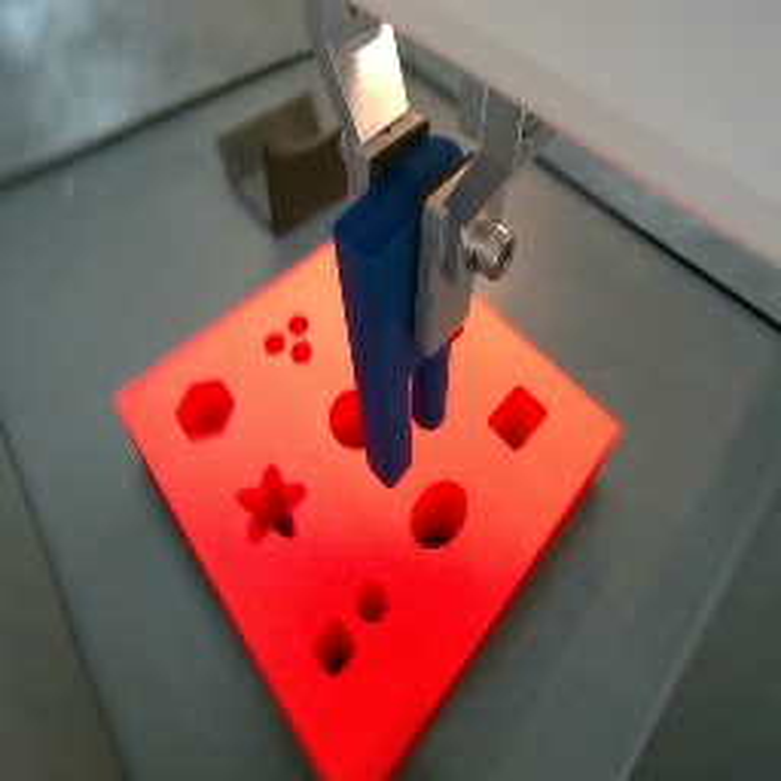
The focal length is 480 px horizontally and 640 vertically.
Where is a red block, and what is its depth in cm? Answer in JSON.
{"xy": [218, 459], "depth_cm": 28.1}
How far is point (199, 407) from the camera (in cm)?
31.5
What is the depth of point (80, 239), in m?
0.452
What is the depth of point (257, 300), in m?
0.346
